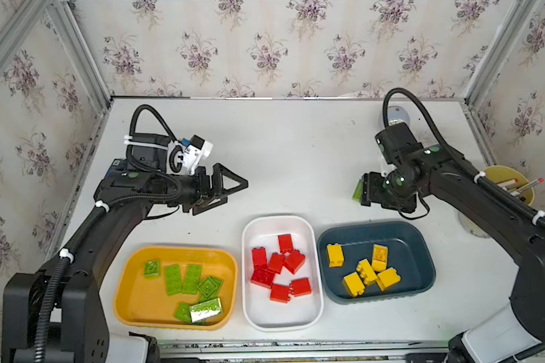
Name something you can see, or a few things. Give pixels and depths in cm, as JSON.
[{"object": "long green lego brick", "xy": [173, 273], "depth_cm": 86.6}, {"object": "white plastic tray", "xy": [282, 253], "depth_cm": 89.9}, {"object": "yellow plastic tray", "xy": [141, 301], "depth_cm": 83.3}]
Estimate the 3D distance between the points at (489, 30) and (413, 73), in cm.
23.8
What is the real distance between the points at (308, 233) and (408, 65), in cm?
65.2
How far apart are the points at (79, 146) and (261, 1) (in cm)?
67.5
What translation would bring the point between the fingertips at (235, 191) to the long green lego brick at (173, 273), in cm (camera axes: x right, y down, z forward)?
-14.5, 19.2, 5.9
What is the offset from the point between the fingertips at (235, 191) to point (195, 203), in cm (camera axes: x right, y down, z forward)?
-6.7, 1.3, -8.0
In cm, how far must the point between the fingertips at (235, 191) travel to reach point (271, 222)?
14.8
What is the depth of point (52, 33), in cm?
100.8
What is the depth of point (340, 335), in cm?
80.4
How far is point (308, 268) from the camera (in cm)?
88.4
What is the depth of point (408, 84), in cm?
125.8
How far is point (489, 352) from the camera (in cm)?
60.3
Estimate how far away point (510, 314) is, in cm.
52.6
